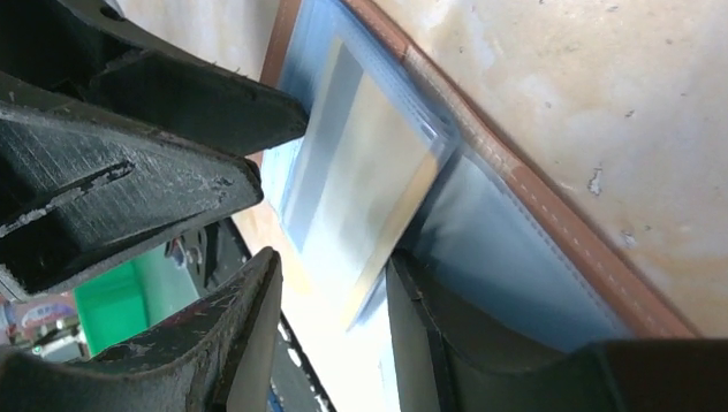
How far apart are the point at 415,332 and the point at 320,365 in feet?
0.498

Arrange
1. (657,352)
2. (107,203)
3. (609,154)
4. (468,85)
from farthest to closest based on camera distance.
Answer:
1. (107,203)
2. (468,85)
3. (609,154)
4. (657,352)

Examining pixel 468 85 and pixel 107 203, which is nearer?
pixel 468 85

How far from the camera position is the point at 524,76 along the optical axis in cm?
10.2

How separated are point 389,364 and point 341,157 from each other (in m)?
0.078

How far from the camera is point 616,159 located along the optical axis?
90mm

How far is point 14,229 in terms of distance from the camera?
0.449 feet

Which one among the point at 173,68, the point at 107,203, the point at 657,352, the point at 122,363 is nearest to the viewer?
the point at 657,352

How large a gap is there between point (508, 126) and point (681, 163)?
0.035m

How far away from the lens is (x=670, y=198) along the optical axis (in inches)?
3.33

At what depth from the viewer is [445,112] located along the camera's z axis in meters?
0.123

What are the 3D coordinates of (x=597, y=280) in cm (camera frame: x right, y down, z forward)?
(4.6, 1.5, 9.9)

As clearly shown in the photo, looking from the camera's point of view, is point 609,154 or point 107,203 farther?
point 107,203

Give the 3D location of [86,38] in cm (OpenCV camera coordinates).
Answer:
(-9.4, -5.7, 16.3)

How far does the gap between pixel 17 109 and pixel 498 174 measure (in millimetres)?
118

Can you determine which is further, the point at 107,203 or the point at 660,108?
the point at 107,203

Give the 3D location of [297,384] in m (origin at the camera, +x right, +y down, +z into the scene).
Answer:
(-0.035, 0.094, 0.264)

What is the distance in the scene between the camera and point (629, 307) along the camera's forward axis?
0.095 meters

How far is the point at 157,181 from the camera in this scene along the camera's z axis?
133 millimetres

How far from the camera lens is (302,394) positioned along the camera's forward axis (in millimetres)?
261

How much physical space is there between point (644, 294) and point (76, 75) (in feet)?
0.605

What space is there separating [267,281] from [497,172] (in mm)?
59

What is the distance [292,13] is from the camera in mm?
169
